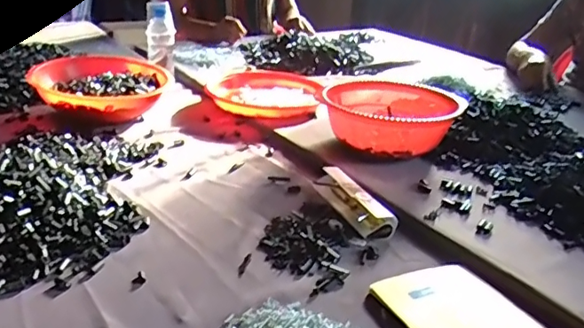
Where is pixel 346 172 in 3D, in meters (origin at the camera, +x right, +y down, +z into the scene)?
(0.083, 0.013, 0.821)

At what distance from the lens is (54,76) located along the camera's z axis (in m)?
1.071

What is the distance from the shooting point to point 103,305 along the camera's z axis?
55.3 cm

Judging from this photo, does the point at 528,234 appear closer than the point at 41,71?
Yes

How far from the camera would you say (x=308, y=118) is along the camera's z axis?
110.3 cm

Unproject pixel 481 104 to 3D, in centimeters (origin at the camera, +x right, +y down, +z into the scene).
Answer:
(36.1, -11.4, 102.6)

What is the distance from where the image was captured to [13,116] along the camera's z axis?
3.443ft

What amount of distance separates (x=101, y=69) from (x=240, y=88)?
303 mm

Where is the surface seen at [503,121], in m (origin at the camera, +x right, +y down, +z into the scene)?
(0.393, -0.080, 1.001)

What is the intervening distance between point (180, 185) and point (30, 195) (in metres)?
0.222

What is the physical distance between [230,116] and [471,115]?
467 mm

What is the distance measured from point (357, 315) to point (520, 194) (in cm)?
35.7

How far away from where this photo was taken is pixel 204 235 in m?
0.690

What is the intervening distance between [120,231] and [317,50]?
92.3cm

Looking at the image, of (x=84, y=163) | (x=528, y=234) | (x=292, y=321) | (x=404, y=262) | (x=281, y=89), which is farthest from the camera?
(x=281, y=89)

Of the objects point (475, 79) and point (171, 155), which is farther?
point (475, 79)

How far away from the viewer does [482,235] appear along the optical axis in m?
0.701

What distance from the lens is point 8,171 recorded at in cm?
65.1

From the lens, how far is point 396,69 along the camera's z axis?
5.156 feet

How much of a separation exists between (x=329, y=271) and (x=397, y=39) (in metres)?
1.369

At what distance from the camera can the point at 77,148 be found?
0.858 meters

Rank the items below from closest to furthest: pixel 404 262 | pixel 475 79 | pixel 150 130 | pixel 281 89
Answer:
pixel 404 262, pixel 150 130, pixel 281 89, pixel 475 79

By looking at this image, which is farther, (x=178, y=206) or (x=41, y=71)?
(x=41, y=71)
